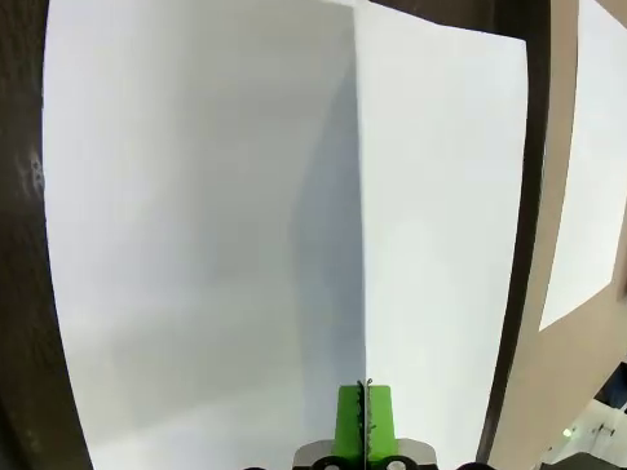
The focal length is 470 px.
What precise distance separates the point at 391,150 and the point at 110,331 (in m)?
0.131

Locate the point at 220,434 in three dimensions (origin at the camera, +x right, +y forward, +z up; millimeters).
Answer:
(-39, 176, -81)

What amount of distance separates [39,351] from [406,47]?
183mm

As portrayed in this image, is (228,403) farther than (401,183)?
No

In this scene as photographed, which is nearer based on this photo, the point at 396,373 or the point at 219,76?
the point at 219,76

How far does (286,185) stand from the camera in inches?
6.68

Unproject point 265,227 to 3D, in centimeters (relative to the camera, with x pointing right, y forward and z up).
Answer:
(-1.7, 16.8, 0.3)

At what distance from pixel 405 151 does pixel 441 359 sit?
0.121 metres

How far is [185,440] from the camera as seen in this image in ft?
0.543

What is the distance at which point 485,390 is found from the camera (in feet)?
0.927

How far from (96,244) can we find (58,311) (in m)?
0.024

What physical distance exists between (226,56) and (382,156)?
80 mm

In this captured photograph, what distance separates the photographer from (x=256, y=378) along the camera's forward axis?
18.2cm

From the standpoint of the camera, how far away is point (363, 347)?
8.51 inches

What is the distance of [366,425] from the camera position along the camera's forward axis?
11.4 cm

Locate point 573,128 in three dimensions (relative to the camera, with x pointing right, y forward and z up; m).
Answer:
(0.204, 0.325, 0.088)

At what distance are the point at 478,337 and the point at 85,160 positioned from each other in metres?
0.232

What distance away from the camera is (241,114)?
15.1 centimetres

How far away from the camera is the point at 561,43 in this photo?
0.288 metres

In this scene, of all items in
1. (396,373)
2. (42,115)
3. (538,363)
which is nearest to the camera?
(42,115)

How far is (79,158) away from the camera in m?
0.122

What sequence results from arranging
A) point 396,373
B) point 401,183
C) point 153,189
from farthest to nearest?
point 396,373, point 401,183, point 153,189

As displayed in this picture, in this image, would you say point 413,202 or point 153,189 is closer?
point 153,189
